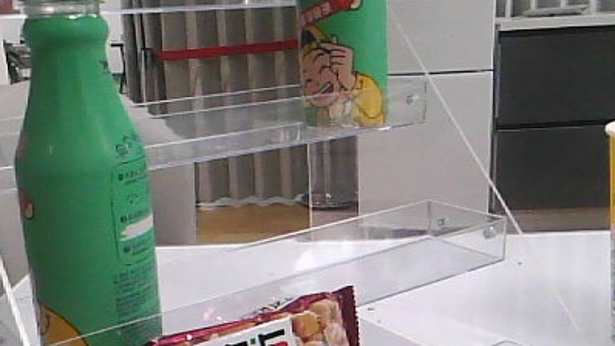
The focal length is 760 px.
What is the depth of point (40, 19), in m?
0.351
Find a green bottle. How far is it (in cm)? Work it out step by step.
Pixel: (84, 183)
Edges: (16, 175), (146, 162)
Apparent span = sqrt((146 - 16)^2 + (175 - 162)^2) = 131 px
Real span: about 6.3 cm
Distance from the camera = focal length * real span / apparent span = 760 * 6.3 / 131 = 36.5 cm
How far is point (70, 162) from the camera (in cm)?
36.0
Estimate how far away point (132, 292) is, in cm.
38.5
